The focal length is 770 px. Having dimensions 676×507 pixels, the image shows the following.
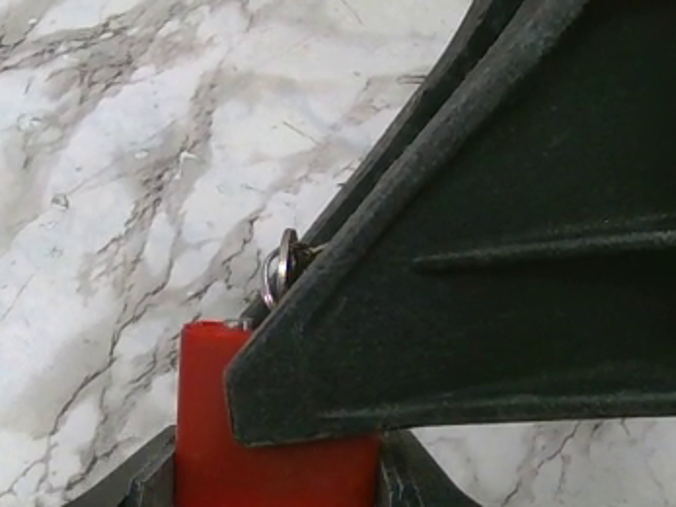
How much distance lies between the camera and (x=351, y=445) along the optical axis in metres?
0.12

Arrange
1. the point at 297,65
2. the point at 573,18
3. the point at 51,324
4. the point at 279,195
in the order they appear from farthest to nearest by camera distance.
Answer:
the point at 297,65 > the point at 279,195 > the point at 51,324 > the point at 573,18

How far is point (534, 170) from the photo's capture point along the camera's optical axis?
10.6 centimetres

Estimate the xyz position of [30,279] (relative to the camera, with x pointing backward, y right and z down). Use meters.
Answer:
(-0.304, -0.124, 0.011)

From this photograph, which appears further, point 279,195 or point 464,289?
point 279,195

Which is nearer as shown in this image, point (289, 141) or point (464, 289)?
point (464, 289)

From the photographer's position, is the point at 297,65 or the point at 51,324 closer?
the point at 51,324

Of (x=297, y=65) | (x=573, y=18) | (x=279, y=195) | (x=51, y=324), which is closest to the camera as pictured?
(x=573, y=18)

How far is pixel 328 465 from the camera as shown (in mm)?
121

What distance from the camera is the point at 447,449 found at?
28.9cm

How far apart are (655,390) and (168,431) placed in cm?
8.1

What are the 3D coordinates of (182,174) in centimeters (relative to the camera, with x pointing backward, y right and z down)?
(-33.9, -6.8, -3.4)

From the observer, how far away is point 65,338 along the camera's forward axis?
29.3 centimetres

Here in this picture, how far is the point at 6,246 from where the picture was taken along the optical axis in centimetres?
31.1

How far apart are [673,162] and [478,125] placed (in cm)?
2.8

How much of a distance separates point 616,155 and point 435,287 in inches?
1.18

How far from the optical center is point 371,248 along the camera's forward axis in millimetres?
107

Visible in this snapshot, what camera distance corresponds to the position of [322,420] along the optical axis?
0.359 feet

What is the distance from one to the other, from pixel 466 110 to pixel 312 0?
0.32 metres

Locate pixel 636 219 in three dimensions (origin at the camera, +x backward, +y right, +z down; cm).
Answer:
(-10.7, 4.1, -0.4)

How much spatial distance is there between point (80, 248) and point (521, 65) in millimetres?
252

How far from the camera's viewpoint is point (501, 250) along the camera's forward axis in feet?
0.35

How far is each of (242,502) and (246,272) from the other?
200 mm
